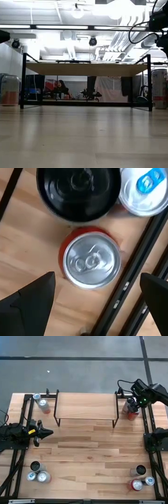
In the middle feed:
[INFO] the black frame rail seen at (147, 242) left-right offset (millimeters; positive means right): +95
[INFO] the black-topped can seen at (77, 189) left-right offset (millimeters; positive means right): -17
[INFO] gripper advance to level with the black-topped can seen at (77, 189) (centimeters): 1
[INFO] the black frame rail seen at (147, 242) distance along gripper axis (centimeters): 16
